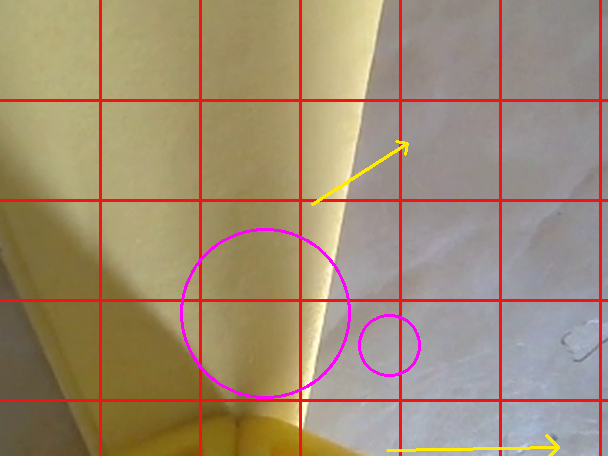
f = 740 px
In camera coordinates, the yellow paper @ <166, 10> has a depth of seven centimetres.
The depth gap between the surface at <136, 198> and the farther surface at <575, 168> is three centimetres.
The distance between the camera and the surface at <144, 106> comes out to seven centimetres.
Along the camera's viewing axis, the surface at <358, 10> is eight centimetres out.
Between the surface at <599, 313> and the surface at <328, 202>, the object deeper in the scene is the surface at <599, 313>.
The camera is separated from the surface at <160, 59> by seven centimetres.
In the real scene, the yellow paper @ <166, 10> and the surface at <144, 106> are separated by one centimetre, point to point.
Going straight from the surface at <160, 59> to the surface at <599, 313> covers nine centimetres.
